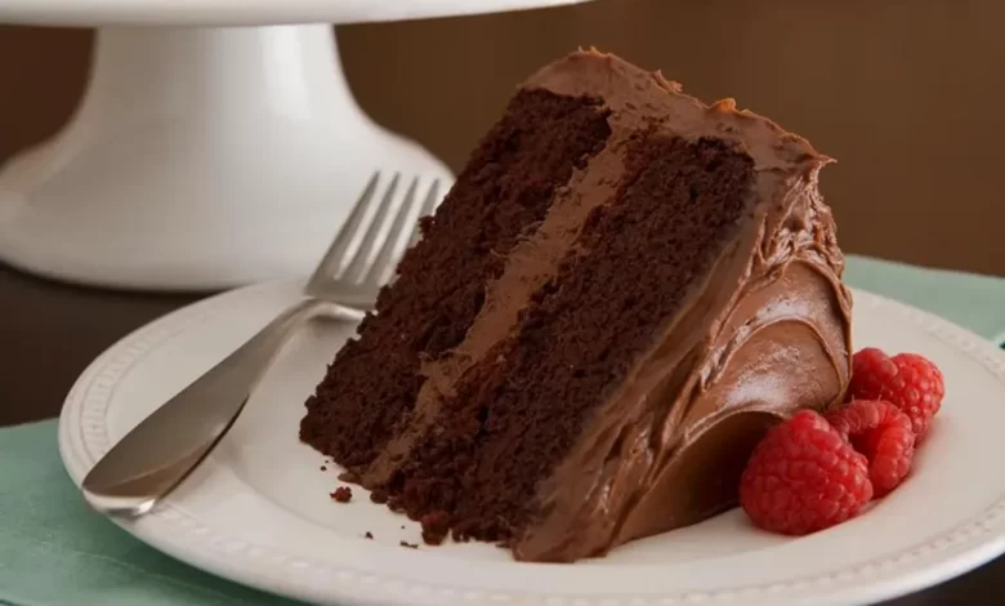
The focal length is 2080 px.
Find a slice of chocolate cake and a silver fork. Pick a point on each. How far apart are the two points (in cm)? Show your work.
Slice of chocolate cake: pixel (594, 322), depth: about 42.7 cm
Silver fork: pixel (246, 366), depth: about 43.9 cm
Gap in the image plane: about 7.3 cm
Depth gap = 43.9 - 42.7 = 1.2 cm
Total distance = sqrt(gap in the image plane^2 + depth gap^2) = sqrt(7.3^2 + 1.2^2) = 7.4 cm
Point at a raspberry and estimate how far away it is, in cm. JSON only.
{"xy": [804, 477], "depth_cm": 38.8}
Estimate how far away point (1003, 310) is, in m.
0.514
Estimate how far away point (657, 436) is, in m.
0.392
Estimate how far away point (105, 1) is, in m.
0.451
